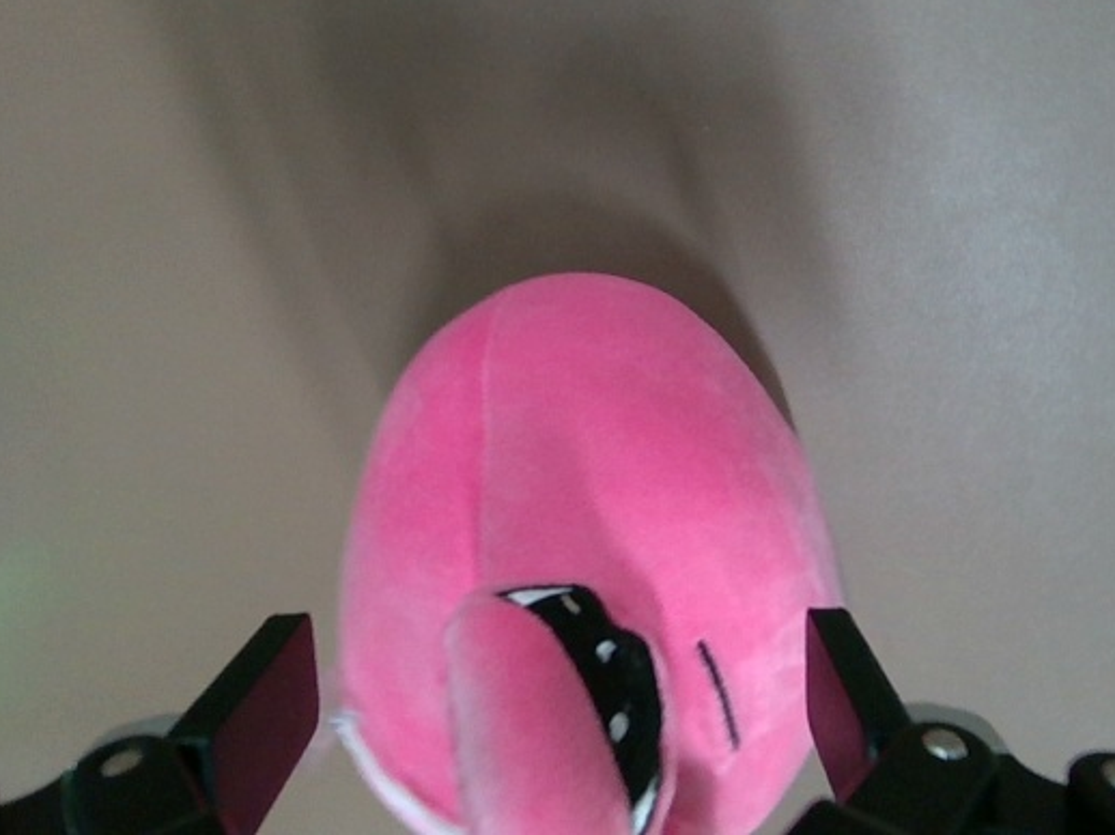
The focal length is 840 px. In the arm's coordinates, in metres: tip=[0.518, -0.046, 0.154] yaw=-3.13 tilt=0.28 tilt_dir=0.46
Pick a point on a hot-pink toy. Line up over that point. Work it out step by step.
Hot-pink toy: pixel (590, 560)
Spot straight below the gripper: (561, 625)
Error right in the image ≈ 0.000 m
Error up in the image ≈ 0.002 m
Image right, in the arm's axes = (cos(yaw), sin(yaw)) = (cos(-3.13), sin(-3.13)) = (-1.000, -0.012)
Image up, in the arm's axes = (-sin(yaw), cos(yaw)) = (0.012, -1.000)
Move = error right × image right + error up × image up = 0.000 × (-1.000, -0.012) + 0.002 × (0.012, -1.000) = (0.000, -0.002) m
Goal = tip + move = (0.518, -0.046) + (0.000, -0.002) = (0.518, -0.048) m
Length of the move = √(0.000² + (-0.002)²) = 0.002 m
Lined up before the move (within 0.02 m)? 0.002 < 0.02, so yes
